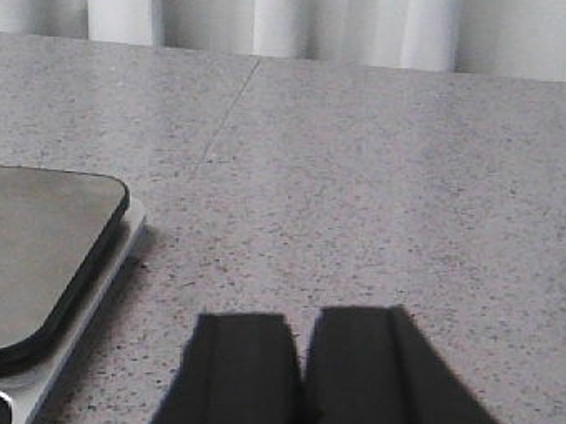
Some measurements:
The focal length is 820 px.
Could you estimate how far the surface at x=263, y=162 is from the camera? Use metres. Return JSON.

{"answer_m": 0.534}

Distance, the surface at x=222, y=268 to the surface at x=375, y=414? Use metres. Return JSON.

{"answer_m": 0.342}

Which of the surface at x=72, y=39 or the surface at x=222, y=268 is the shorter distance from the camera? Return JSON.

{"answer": "surface at x=222, y=268"}

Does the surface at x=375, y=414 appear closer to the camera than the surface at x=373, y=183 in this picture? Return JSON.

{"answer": true}

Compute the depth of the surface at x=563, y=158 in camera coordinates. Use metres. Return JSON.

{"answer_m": 0.557}

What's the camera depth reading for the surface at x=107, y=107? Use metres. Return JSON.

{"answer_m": 0.597}

